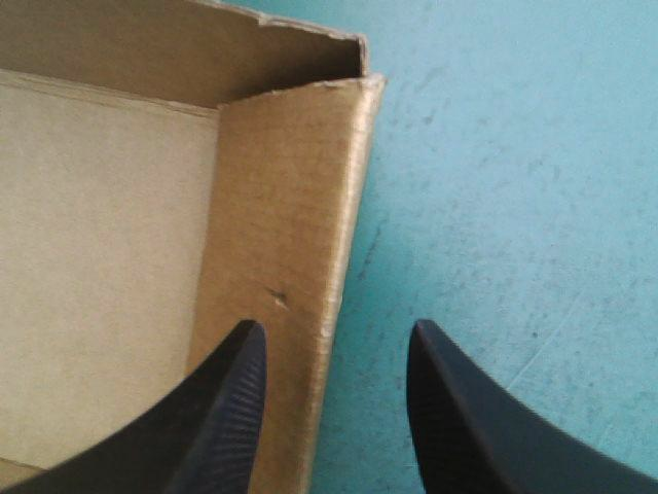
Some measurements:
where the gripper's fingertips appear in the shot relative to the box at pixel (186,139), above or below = below
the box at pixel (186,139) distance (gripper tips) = 5.7 inches
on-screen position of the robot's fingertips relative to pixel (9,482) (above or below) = above
